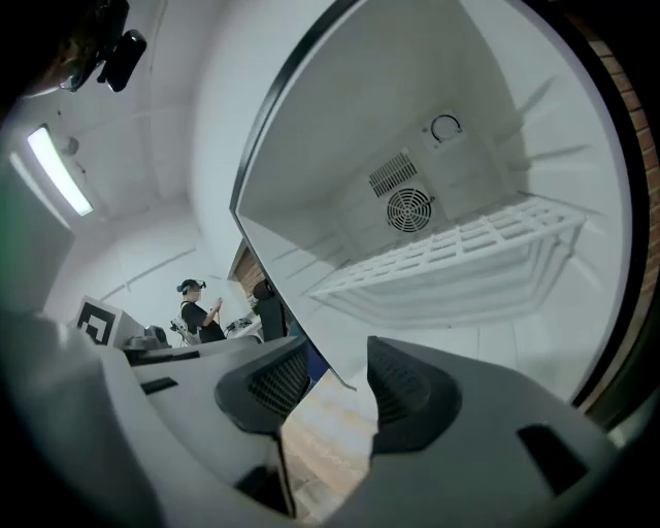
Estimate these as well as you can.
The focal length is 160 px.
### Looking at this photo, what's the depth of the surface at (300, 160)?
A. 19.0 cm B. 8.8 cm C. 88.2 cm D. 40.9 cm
A

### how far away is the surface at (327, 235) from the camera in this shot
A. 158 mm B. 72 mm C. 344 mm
C

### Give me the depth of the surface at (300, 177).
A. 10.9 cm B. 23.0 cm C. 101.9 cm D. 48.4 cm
B

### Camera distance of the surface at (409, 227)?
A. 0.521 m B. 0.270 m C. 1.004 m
B

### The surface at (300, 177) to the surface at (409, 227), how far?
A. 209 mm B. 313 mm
A

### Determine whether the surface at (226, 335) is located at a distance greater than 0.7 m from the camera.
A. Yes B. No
A

